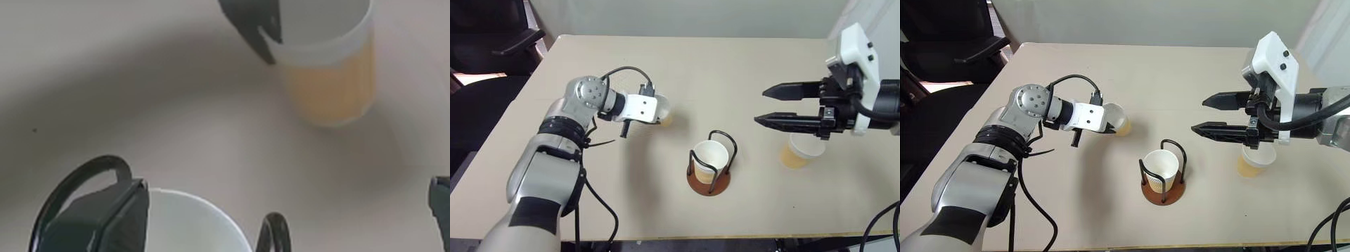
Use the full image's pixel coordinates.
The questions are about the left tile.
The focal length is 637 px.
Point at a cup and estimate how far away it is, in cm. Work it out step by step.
Position in the image: (327, 42)
Edges: (270, 43), (373, 41)
Apparent size = √((373 − 270)² + (43 − 41)²) = 103 px
Real size ≈ 5.7 cm
Depth = focal length × real size / apparent size = 637 × 5.7 / 103 = 35.3 cm
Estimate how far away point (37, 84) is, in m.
0.410
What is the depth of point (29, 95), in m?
0.405
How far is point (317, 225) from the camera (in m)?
0.363
